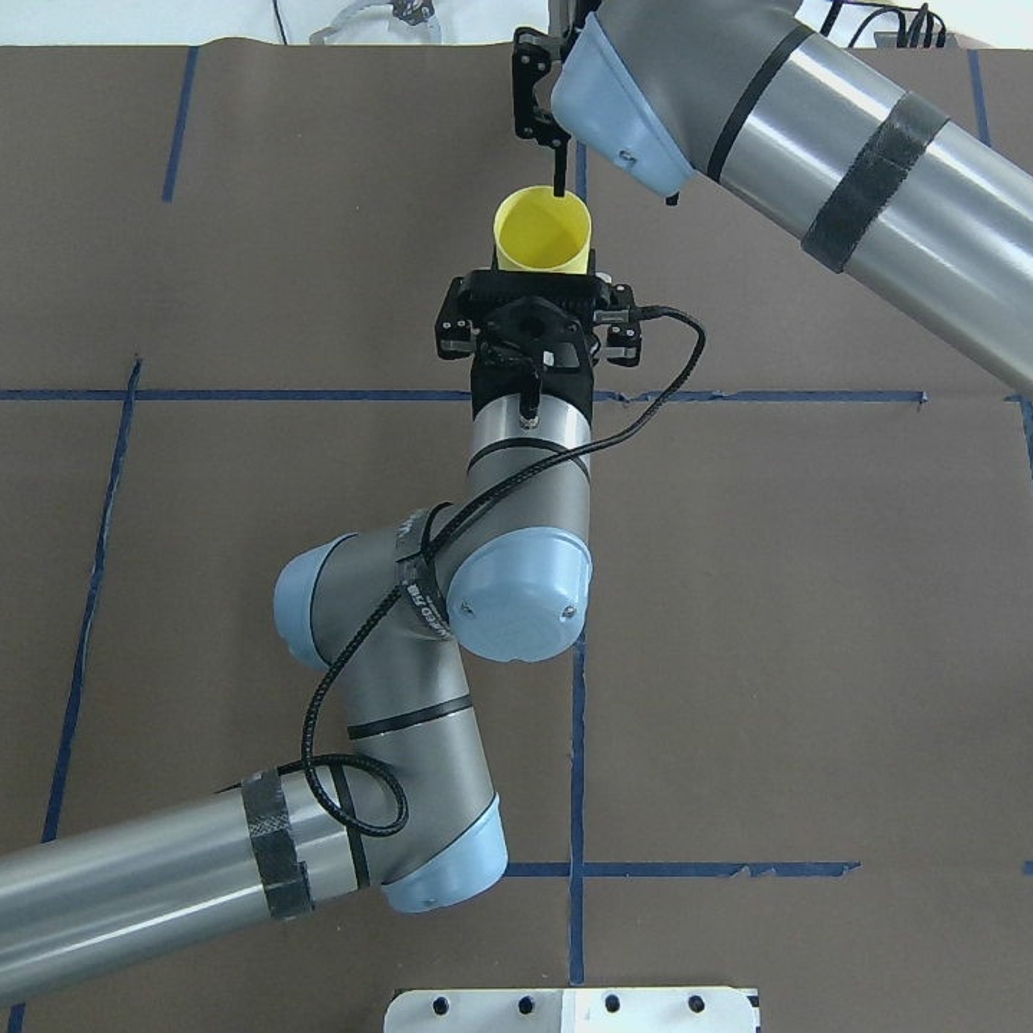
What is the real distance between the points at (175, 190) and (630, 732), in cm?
67.8
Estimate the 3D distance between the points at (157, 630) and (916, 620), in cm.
62.3
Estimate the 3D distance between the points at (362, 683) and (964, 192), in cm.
40.2
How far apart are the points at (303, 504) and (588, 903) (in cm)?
40.3
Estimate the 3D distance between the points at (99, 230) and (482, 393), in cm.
56.1
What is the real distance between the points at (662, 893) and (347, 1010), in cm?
24.0
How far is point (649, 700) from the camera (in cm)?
80.1
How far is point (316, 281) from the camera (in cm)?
93.6
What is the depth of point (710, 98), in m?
0.424
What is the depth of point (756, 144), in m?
0.427
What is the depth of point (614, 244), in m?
0.955
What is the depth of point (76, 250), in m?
0.944
